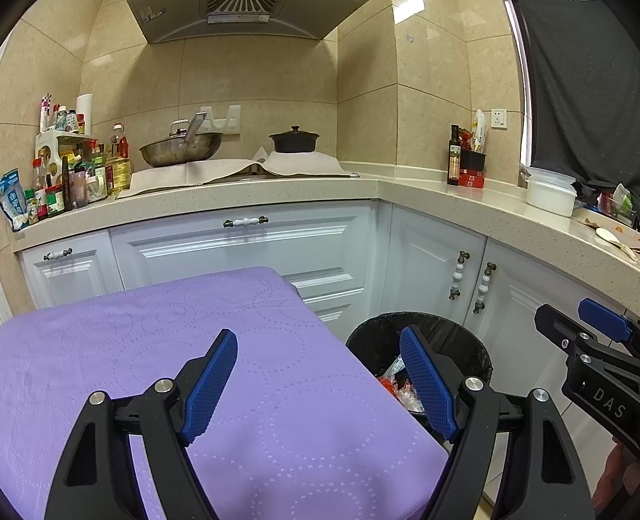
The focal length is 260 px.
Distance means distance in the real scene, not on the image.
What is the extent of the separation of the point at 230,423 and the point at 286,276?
578mm

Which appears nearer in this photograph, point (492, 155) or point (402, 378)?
point (402, 378)

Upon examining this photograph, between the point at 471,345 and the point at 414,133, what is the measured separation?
2.487 feet

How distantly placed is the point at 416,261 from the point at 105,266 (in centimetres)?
87.9

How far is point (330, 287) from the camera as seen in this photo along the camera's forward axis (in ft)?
2.807

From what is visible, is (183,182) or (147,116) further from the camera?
(147,116)

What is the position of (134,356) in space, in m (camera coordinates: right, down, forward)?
(-0.261, 0.133, 0.274)

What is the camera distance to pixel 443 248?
58.4cm

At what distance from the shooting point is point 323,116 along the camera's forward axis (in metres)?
1.173

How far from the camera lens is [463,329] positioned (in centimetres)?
46.0

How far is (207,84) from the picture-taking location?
90.7 cm

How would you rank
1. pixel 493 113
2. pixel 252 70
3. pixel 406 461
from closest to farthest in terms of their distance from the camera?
pixel 406 461 → pixel 493 113 → pixel 252 70

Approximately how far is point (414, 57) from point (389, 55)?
0.101 metres

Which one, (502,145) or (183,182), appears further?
(502,145)

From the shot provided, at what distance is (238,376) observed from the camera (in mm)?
269

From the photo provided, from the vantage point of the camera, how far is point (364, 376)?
0.925ft

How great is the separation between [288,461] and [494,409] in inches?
7.78

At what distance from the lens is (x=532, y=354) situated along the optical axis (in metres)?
0.356

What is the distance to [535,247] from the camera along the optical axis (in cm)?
32.9

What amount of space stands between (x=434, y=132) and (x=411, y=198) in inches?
18.44

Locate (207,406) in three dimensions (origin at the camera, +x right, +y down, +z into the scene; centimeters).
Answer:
(-4.0, 5.2, 7.5)

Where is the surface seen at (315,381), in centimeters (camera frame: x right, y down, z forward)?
(-0.5, 13.8, 27.0)

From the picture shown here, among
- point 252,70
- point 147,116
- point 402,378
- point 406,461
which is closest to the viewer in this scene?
point 406,461
